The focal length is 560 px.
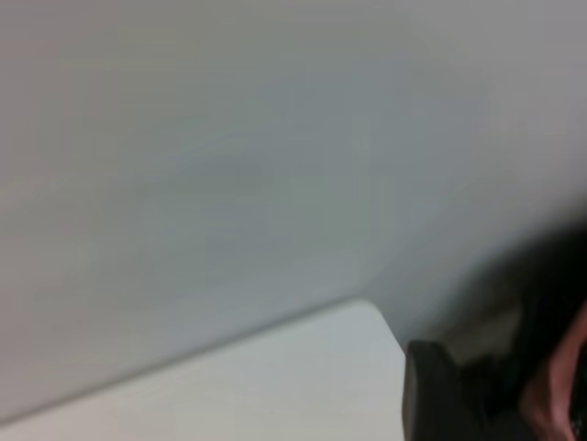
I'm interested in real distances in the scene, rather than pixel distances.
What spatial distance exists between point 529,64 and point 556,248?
1.520ft

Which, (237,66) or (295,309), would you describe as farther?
(295,309)

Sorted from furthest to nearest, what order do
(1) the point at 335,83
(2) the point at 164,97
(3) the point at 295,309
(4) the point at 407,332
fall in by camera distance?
(4) the point at 407,332 > (3) the point at 295,309 > (1) the point at 335,83 > (2) the point at 164,97

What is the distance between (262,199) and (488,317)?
625 millimetres

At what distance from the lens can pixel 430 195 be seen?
1.981ft

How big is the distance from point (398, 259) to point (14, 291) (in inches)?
17.48

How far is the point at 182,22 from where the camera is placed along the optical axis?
1.049 feet

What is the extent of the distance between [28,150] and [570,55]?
1.477ft

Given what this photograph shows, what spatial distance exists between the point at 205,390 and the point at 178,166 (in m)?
0.348

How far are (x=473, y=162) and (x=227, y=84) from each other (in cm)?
31.9

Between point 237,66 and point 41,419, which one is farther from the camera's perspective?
point 41,419

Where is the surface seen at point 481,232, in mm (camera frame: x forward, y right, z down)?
(750, 258, 10)

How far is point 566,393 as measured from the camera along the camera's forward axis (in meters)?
0.762

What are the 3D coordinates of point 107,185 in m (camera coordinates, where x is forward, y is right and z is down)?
(0.392, -0.126, -0.028)

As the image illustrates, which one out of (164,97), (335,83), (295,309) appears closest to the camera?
(164,97)

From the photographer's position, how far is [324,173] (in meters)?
0.488

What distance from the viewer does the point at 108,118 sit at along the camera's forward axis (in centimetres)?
35.0

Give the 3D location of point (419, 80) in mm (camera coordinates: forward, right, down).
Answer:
(445, 104, -115)

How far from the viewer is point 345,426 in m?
0.654

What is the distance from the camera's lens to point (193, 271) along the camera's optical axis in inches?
20.87

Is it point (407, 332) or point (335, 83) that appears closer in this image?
point (335, 83)

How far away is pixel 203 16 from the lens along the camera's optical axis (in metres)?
0.322

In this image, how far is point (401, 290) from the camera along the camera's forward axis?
31.52 inches
